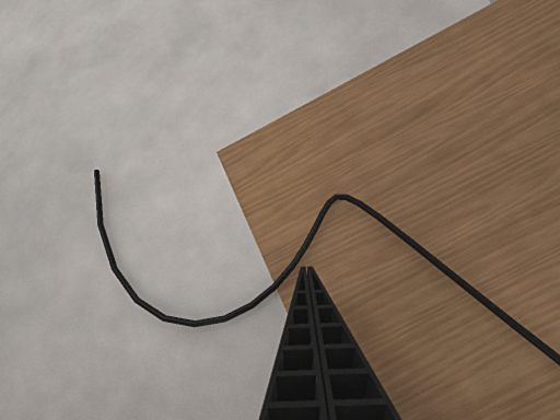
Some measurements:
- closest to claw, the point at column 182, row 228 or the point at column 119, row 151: the point at column 182, row 228
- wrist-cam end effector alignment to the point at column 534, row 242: right by 0.123 m / up by 0.015 m
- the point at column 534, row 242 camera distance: 0.164 m
